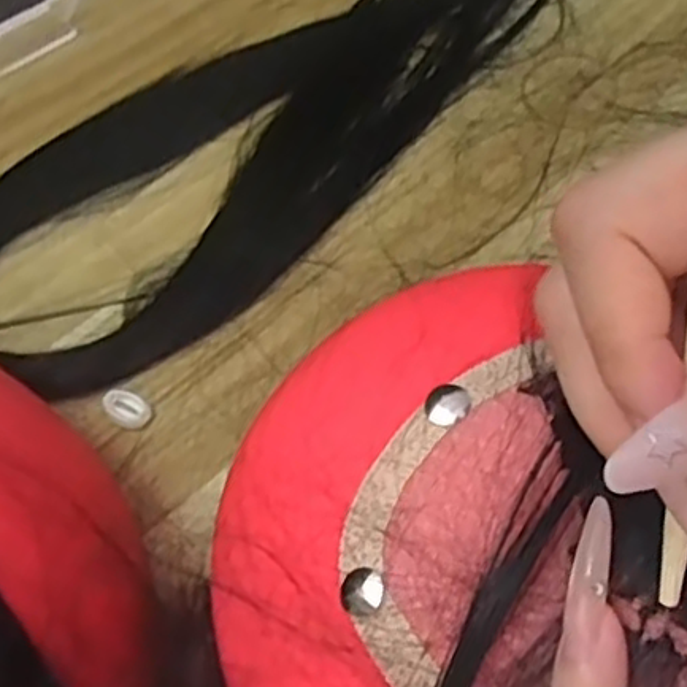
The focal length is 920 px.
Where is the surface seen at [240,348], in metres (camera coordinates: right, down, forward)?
(-0.036, 0.002, 0.356)

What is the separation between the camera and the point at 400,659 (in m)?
0.173

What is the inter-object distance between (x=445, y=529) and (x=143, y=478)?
182 millimetres

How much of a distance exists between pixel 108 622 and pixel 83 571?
0.57 inches

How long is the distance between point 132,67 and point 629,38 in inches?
9.31

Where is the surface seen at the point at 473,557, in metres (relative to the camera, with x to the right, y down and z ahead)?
(0.025, 0.041, 0.172)

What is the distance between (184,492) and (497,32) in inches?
10.36

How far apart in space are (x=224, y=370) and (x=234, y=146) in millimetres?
109

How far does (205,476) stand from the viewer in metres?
0.332

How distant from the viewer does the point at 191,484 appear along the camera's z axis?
331 millimetres

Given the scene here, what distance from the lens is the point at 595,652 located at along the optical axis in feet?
0.508

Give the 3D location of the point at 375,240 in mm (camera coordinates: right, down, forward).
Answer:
(15, -42, 375)

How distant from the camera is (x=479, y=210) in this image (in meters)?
0.378

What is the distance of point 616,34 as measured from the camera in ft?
1.381

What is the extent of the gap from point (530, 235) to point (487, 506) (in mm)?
212

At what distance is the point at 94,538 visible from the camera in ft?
0.840

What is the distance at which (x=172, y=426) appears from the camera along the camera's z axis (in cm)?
34.6

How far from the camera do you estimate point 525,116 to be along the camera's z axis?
398 mm
